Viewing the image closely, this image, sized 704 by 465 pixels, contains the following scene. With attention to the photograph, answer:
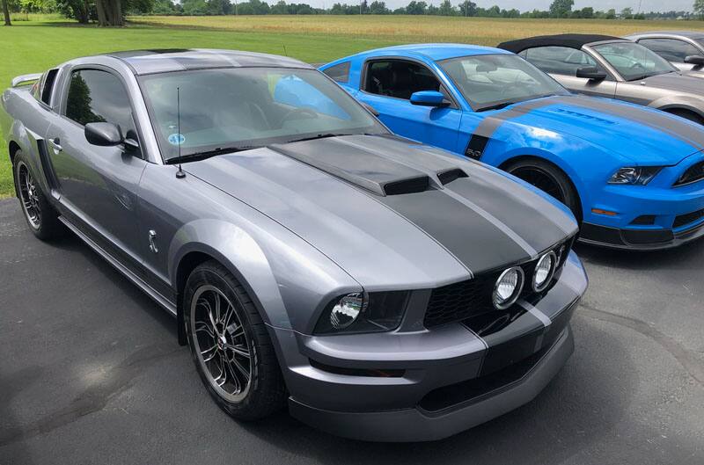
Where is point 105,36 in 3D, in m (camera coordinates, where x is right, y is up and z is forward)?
(-14.15, 11.25, 31.86)

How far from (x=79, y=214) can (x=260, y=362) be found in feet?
6.97

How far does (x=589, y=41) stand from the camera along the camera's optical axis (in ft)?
23.6

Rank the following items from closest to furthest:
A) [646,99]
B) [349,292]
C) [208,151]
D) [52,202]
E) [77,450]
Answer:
1. [349,292]
2. [77,450]
3. [208,151]
4. [52,202]
5. [646,99]

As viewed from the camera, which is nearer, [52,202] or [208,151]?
[208,151]

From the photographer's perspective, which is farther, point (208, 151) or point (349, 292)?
point (208, 151)

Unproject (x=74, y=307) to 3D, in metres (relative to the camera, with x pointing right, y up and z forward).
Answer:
(-1.74, -0.47, 3.48)

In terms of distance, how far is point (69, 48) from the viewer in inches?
908

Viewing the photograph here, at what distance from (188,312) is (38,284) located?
1794 mm

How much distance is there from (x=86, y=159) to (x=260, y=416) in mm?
1988

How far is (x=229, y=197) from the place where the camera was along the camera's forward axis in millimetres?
2459

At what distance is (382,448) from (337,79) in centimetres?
447

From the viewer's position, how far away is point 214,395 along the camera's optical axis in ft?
8.35

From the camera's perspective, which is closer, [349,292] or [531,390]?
[349,292]

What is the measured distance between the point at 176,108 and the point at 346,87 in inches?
119

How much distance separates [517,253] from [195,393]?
5.40ft

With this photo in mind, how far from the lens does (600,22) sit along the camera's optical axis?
6112cm

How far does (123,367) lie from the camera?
9.46 ft

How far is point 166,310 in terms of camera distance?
2.91 m

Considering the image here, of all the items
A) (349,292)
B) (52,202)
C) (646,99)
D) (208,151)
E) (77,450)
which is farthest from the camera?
(646,99)

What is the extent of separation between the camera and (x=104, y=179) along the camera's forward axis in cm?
315

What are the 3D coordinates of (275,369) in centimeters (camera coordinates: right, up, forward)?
(-30, -54, 218)

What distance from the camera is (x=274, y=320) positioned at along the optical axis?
207cm
